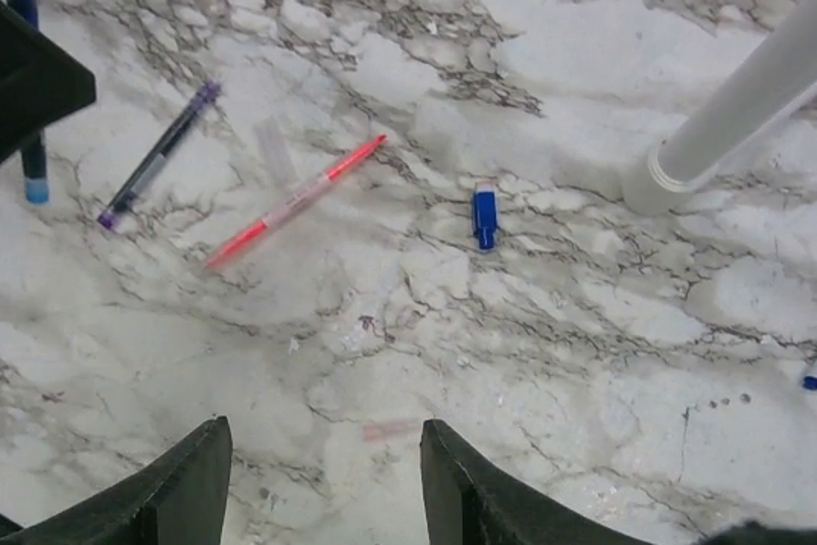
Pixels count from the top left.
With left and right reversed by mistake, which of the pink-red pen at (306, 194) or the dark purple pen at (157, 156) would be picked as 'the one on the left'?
the pink-red pen
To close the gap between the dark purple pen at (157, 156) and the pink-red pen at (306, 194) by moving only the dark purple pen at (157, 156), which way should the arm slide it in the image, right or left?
right
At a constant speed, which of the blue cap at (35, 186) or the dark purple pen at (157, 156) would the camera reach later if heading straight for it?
the dark purple pen
